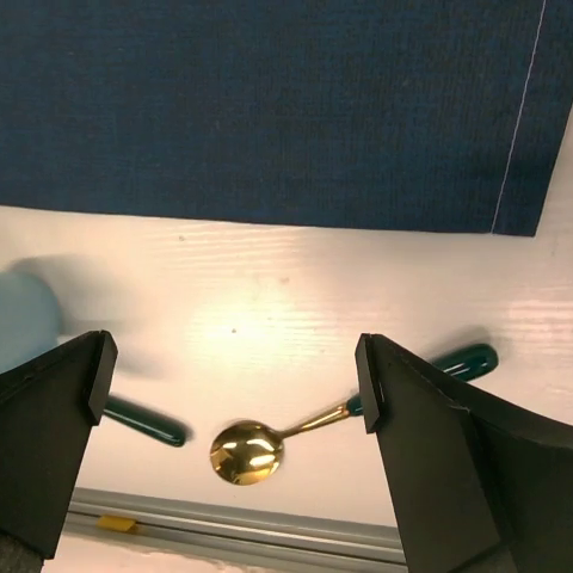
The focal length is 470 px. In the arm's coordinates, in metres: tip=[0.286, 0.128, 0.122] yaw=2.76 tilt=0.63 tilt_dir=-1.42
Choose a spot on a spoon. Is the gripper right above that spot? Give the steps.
Spoon: at (247, 450)
Spot straight below the gripper: (315, 254)
Offset right in the picture: about -0.036 m
Offset up in the picture: about -0.130 m
Picture right, in the arm's axes = (cos(yaw), sin(yaw)) = (cos(2.76), sin(2.76)) = (-0.928, 0.372)
Picture up, in the arm's axes = (-sin(yaw), cos(yaw)) = (-0.372, -0.928)
Move = offset right * picture right + offset up * picture up = -0.036 * (-0.928, 0.372) + (-0.130) * (-0.372, -0.928) = (0.082, 0.107) m
Goal = tip + move = (0.286, 0.128) + (0.082, 0.107) = (0.368, 0.235) m
Length of the move = sqrt(0.082^2 + 0.107^2) = 0.135 m
Lined up (within 0.02 m)? 0.135 >= 0.02, so no
